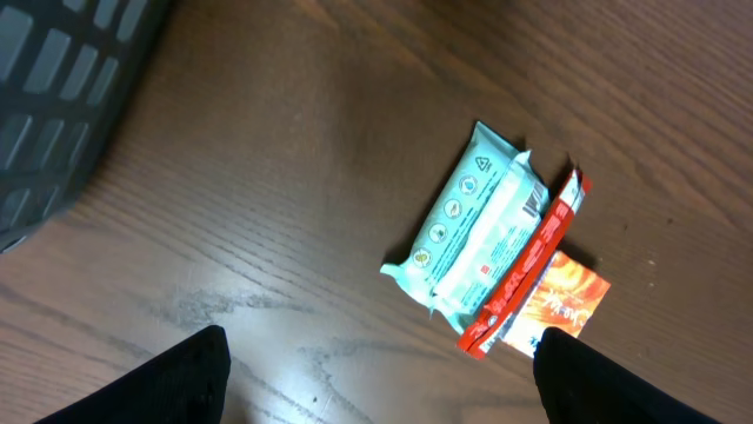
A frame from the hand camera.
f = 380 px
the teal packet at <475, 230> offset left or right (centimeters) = 6 right
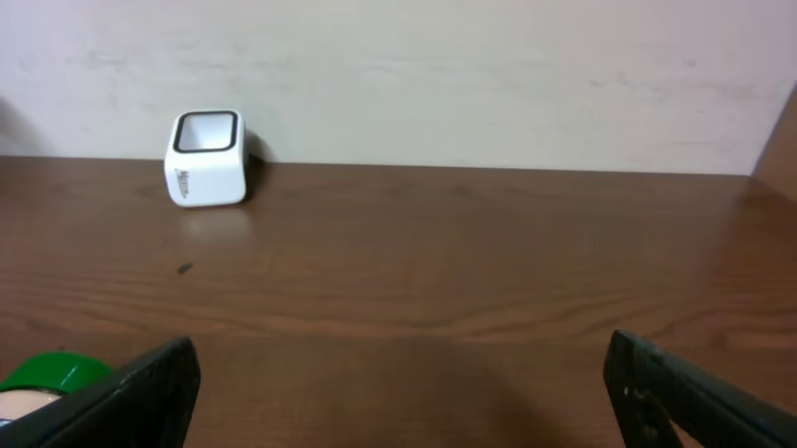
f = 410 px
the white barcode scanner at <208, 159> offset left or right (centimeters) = 22 left
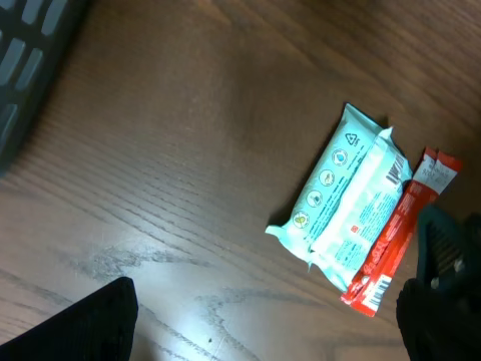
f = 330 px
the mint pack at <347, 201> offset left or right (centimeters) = 6 right
